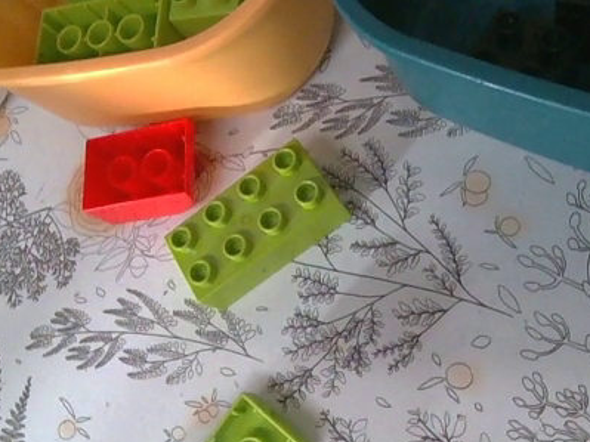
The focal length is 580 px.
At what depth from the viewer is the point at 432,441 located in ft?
0.609

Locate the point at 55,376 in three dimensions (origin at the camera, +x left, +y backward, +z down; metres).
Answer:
(0.101, -0.246, 0.066)

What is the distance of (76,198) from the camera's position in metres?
0.270

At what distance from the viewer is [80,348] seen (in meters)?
0.245

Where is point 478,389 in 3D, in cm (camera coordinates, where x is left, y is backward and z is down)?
(-6.1, -18.6, 5.6)

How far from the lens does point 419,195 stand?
21.4 centimetres

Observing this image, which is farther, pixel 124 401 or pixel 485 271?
pixel 124 401

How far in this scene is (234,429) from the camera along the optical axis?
0.666 feet

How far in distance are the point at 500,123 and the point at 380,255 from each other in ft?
0.209

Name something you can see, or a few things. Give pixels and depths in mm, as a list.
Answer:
- loose red brick [142, 169]: 234 mm

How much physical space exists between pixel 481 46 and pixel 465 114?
0.026 meters

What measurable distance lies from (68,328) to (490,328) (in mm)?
174

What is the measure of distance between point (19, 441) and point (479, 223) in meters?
0.208

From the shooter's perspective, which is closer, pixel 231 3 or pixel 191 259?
pixel 191 259

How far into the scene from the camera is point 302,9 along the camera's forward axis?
0.655 ft

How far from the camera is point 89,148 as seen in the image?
24.4cm

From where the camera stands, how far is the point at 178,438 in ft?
0.715

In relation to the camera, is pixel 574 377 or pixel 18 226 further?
pixel 18 226
